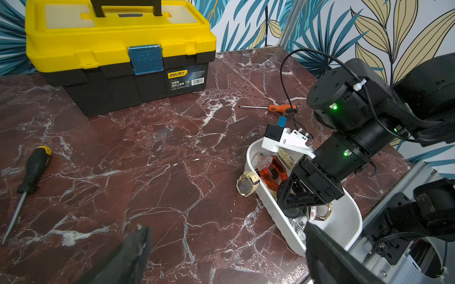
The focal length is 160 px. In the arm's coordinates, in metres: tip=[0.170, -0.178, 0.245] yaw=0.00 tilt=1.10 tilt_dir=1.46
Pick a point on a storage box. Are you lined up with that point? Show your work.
Storage box: pixel (130, 53)
Spot straight below the gripper: (198, 252)
Gap right in the picture ≈ -0.180 m
Gap up in the picture ≈ 0.310 m
Picture right, in the arm's axes = (cos(yaw), sin(yaw)) = (cos(0.00), sin(0.00)) = (1.000, 0.000)
Picture up, in the arm's axes = (-sin(yaw), cos(yaw)) = (0.000, 1.000)
Move = gap right × picture right + gap up × picture up = -0.180 × (1.000, 0.000) + 0.310 × (0.000, 1.000) = (-0.180, 0.310) m
New position = tip + move = (0.170, -0.178) + (-0.180, 0.310) = (-0.010, 0.132) m
Distance to move = √((-0.180)² + 0.310²) = 0.358 m
Lined up (within 0.02 m)? 0.358 ≥ 0.02, so no
